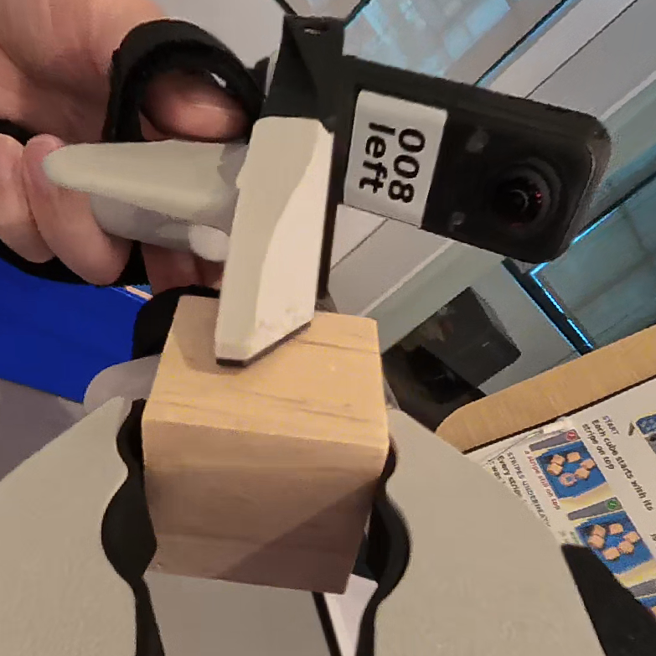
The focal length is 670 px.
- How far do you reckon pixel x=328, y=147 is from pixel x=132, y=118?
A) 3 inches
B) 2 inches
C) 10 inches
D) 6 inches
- B) 2 inches
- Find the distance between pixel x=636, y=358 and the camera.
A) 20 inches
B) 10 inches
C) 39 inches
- A) 20 inches
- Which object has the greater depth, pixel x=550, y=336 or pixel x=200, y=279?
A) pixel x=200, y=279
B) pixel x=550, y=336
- B) pixel x=550, y=336
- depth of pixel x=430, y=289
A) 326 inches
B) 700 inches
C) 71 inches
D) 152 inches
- D) 152 inches
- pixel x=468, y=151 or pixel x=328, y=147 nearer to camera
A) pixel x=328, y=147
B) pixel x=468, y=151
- A) pixel x=328, y=147
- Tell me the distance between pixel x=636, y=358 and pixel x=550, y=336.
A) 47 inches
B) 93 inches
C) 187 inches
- C) 187 inches
